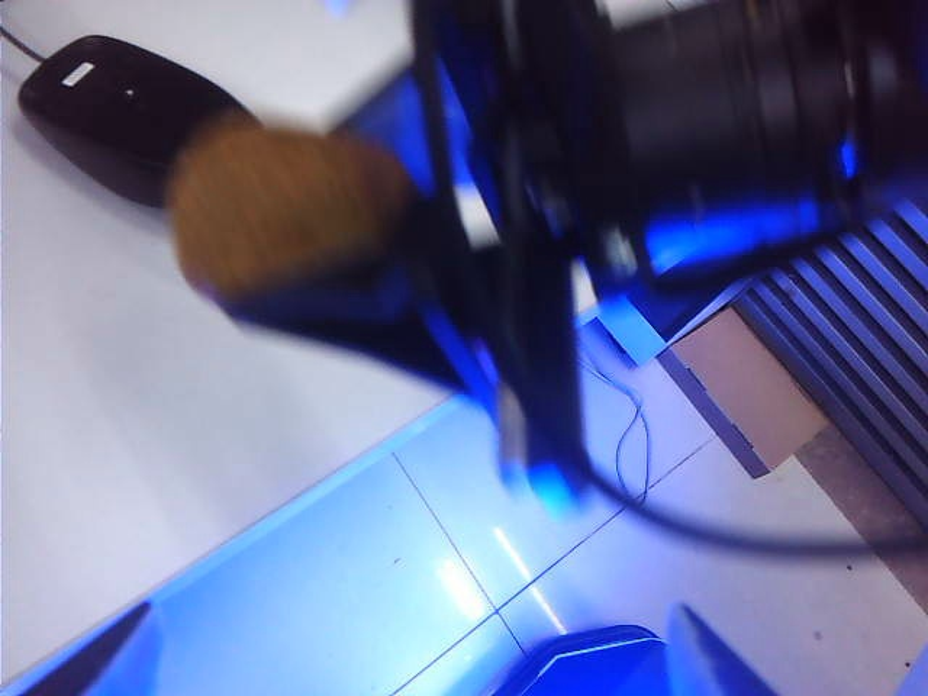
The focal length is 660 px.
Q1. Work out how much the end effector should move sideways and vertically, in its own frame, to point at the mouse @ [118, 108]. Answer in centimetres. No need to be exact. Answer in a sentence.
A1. To line the gripper up with the mouse @ [118, 108] in its own frame, it should move 14 cm left and 3 cm up.

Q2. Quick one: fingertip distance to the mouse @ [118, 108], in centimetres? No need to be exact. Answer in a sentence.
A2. The Euclidean distance from the gripper fingertips to the mouse @ [118, 108] is 26 cm.

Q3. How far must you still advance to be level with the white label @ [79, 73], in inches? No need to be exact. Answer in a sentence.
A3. Along where the gripper points, the separation between its tips and the white label @ [79, 73] is 9 in.

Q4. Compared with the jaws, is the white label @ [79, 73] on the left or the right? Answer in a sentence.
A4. Relative to my fingers, the white label @ [79, 73] is on my left.

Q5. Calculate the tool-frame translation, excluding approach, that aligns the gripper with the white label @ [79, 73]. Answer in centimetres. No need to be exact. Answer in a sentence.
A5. The in-plane displacement from the gripper axis to the white label @ [79, 73] amounts to 16 cm left and 5 cm up.

